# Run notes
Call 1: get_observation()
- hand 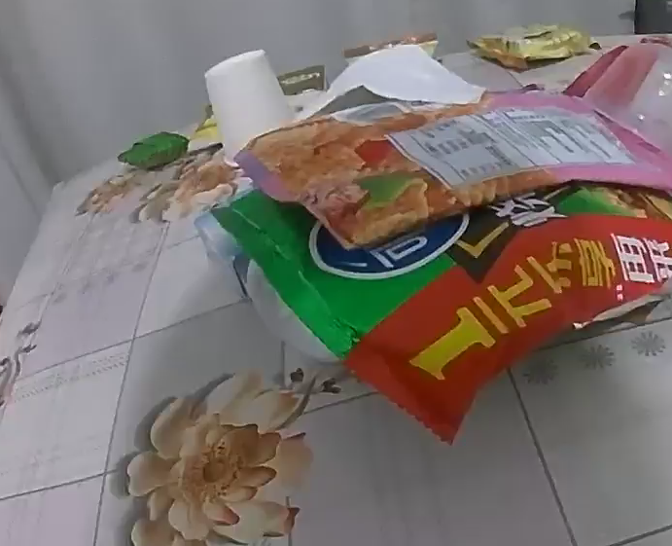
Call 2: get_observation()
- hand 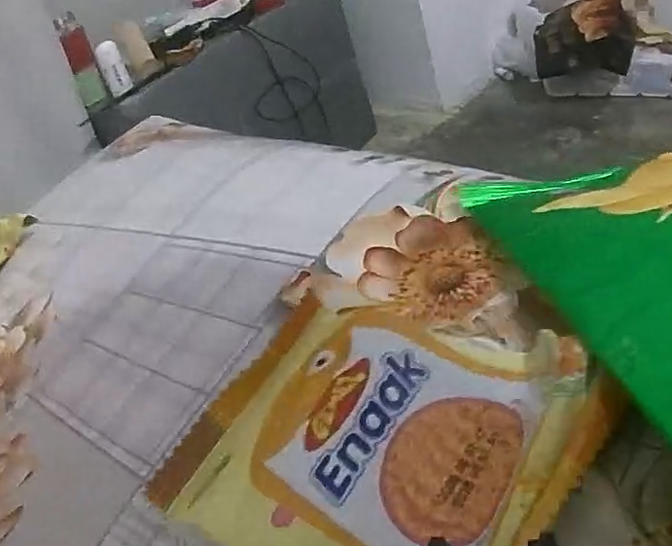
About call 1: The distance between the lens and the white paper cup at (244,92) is 48 cm.
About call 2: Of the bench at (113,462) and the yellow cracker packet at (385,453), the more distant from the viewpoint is the bench.
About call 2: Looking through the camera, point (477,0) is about 140 cm away.
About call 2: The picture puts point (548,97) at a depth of 135 cm.
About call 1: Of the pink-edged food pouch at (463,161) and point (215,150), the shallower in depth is the pink-edged food pouch at (463,161).
